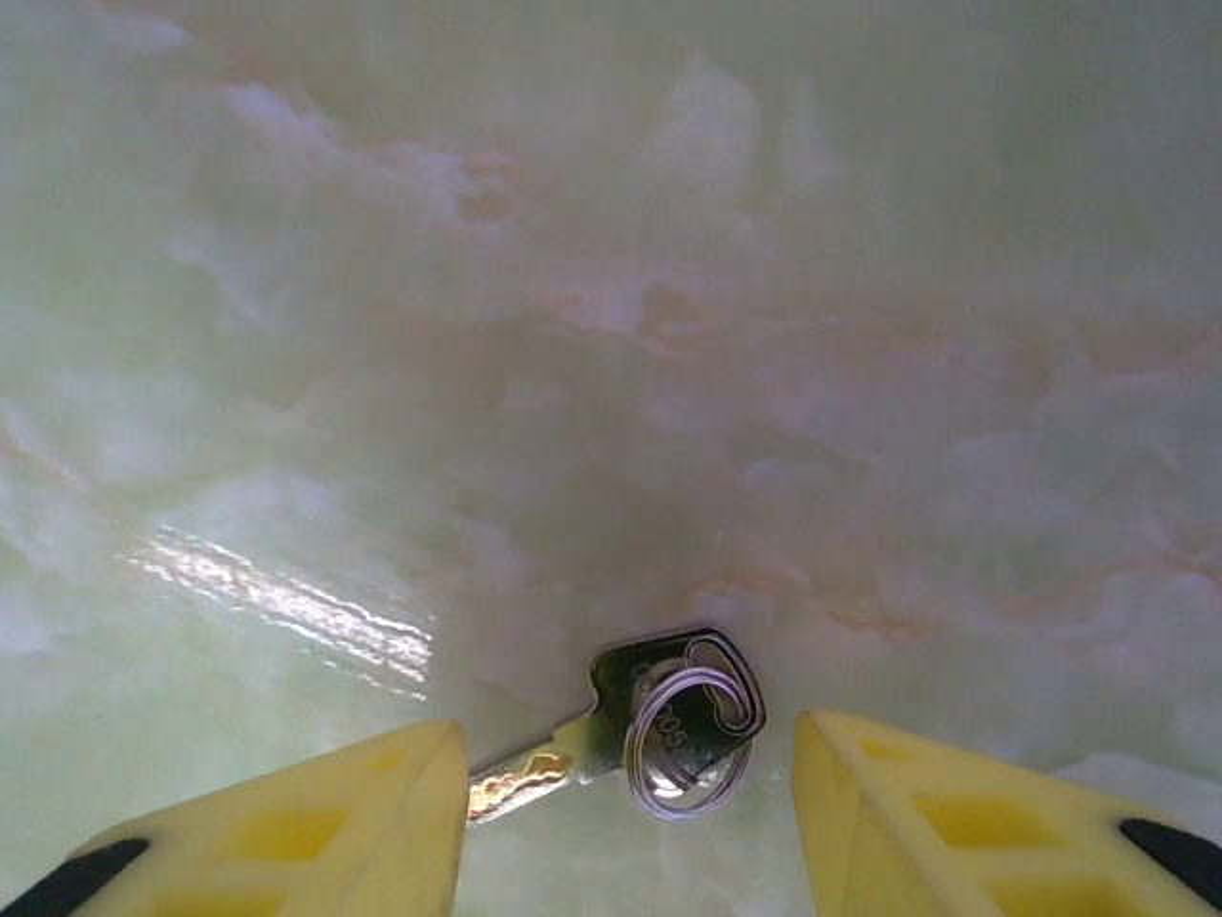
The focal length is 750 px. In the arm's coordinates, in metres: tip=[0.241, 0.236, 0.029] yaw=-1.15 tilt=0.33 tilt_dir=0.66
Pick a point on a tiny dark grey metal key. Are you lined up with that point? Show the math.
Tiny dark grey metal key: at (640, 736)
Going straight down, the gripper lands at: (637, 704)
Error right in the image: about 0.000 m
Error up in the image: about -0.005 m
Image right, in the arm's axes = (cos(yaw), sin(yaw)) = (cos(-1.15), sin(-1.15)) = (0.408, -0.913)
Image up, in the arm's axes = (-sin(yaw), cos(yaw)) = (0.913, 0.408)
Move = error right * image right + error up * image up = 0.000 * (0.408, -0.913) + (-0.005) * (0.913, 0.408) = (-0.005, -0.002) m
Goal = tip + move = (0.241, 0.236) + (-0.005, -0.002) = (0.236, 0.234) m
Length of the move = sqrt((-0.005)^2 + (-0.002)^2) = 0.005 m
Lined up (within 0.02 m)? 0.005 < 0.02, so yes
